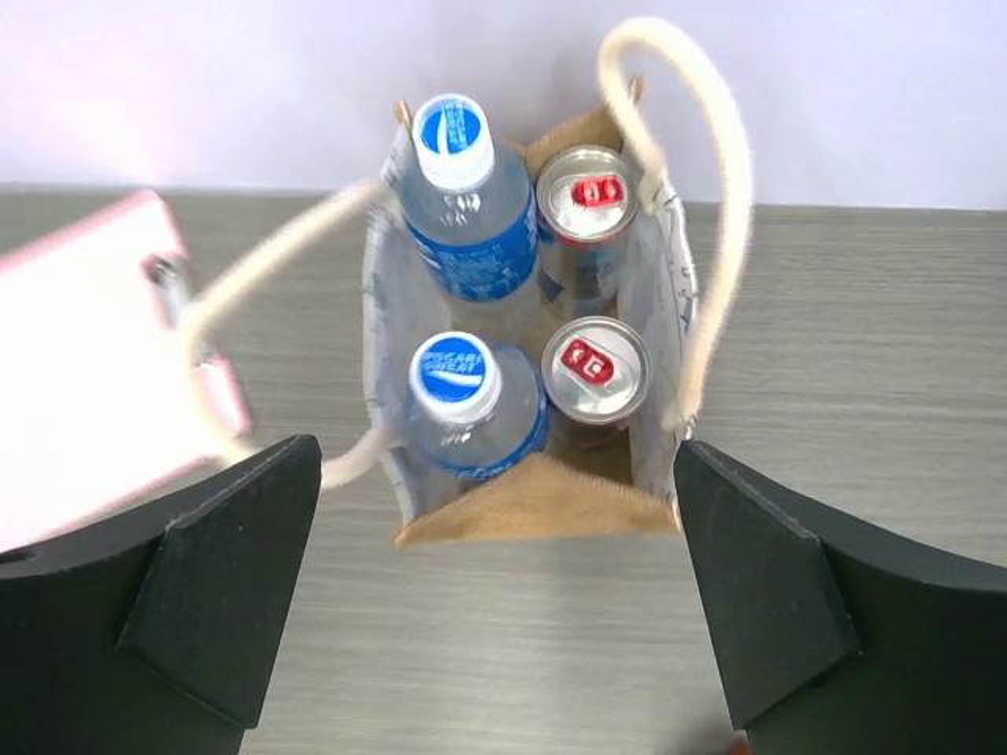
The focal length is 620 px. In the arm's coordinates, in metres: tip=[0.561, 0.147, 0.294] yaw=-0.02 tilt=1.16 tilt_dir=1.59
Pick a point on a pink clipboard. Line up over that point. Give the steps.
Pink clipboard: pixel (99, 417)
Going straight down, the gripper lands at: (521, 497)
Offset right in the picture ~ -0.311 m
Offset up in the picture ~ 0.068 m
Picture right, in the arm's axes = (cos(yaw), sin(yaw)) = (cos(-0.02), sin(-0.02)) = (1.000, -0.020)
Picture up, in the arm's axes = (-sin(yaw), cos(yaw)) = (0.020, 1.000)
Move = offset right * picture right + offset up * picture up = -0.311 * (1.000, -0.020) + 0.068 * (0.020, 1.000) = (-0.310, 0.074) m
New position = tip + move = (0.561, 0.147) + (-0.310, 0.074) = (0.251, 0.221) m
Distance to move = sqrt((-0.310)**2 + 0.074**2) = 0.319 m
Lined up before moving (within 0.02 m)? 0.319 >= 0.02, so no
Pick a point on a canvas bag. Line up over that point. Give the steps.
Canvas bag: pixel (546, 496)
Going straight down, the gripper lands at: (521, 497)
Offset right in the picture ~ 0.010 m
Offset up in the picture ~ 0.001 m
Picture right, in the arm's axes = (cos(yaw), sin(yaw)) = (cos(-0.02), sin(-0.02)) = (1.000, -0.020)
Picture up, in the arm's axes = (-sin(yaw), cos(yaw)) = (0.020, 1.000)
Move = offset right * picture right + offset up * picture up = 0.010 * (1.000, -0.020) + 0.001 * (0.020, 1.000) = (0.010, 0.001) m
New position = tip + move = (0.561, 0.147) + (0.010, 0.001) = (0.571, 0.148) m
Distance to move = sqrt(0.010**2 + 0.001**2) = 0.010 m
Lined up before moving (within 0.02 m)? 0.010 < 0.02, so yes
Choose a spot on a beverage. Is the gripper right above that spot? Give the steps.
Beverage: pixel (477, 417)
Going straight down, the gripper lands at: (521, 497)
Offset right in the picture ~ -0.014 m
Offset up in the picture ~ 0.025 m
Picture right, in the arm's axes = (cos(yaw), sin(yaw)) = (cos(-0.02), sin(-0.02)) = (1.000, -0.020)
Picture up, in the arm's axes = (-sin(yaw), cos(yaw)) = (0.020, 1.000)
Move = offset right * picture right + offset up * picture up = -0.014 * (1.000, -0.020) + 0.025 * (0.020, 1.000) = (-0.013, 0.025) m
New position = tip + move = (0.561, 0.147) + (-0.013, 0.025) = (0.548, 0.172) m
Distance to move = sqrt((-0.013)**2 + 0.025**2) = 0.028 m
Lined up (within 0.02 m)? 0.028 >= 0.02, so no
